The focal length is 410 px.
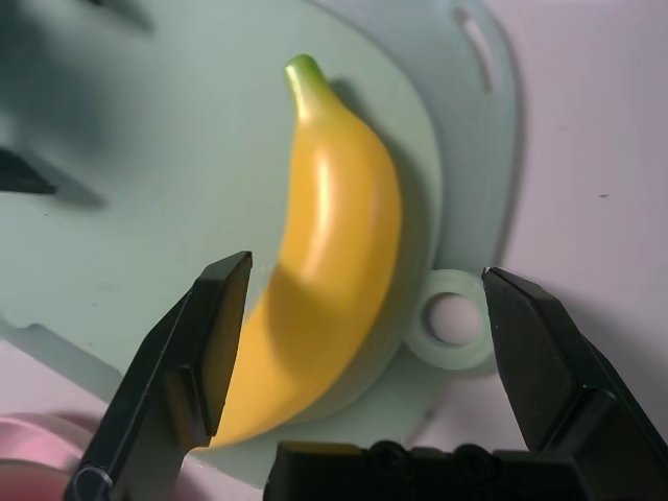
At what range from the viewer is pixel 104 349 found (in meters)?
0.208

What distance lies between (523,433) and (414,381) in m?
0.056

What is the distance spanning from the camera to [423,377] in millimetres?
148

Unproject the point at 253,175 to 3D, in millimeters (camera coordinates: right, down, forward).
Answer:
(-32, -31, 165)

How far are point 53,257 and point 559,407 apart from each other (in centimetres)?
23.3

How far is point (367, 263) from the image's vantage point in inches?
4.84

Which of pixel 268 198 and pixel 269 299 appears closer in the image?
pixel 269 299

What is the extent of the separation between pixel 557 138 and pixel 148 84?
6.35 inches

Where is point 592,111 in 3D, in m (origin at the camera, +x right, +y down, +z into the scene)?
(0.074, -0.041, 0.117)

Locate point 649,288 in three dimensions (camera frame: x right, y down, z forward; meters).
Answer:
(0.091, 0.010, 0.117)

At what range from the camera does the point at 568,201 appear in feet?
0.403

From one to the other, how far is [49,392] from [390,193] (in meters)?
0.228

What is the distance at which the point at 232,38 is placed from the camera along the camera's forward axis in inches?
6.28

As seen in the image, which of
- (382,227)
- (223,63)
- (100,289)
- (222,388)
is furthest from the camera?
(100,289)

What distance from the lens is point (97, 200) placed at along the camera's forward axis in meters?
0.197

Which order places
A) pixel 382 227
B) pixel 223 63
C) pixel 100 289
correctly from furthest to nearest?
pixel 100 289, pixel 223 63, pixel 382 227

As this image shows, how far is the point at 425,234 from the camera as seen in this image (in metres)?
0.139

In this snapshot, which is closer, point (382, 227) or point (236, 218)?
point (382, 227)

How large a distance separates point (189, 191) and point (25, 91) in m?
0.111

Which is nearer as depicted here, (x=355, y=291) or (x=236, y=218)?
(x=355, y=291)

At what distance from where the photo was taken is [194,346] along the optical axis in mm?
82

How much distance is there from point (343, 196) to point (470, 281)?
5.1cm

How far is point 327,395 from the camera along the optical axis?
0.525ft
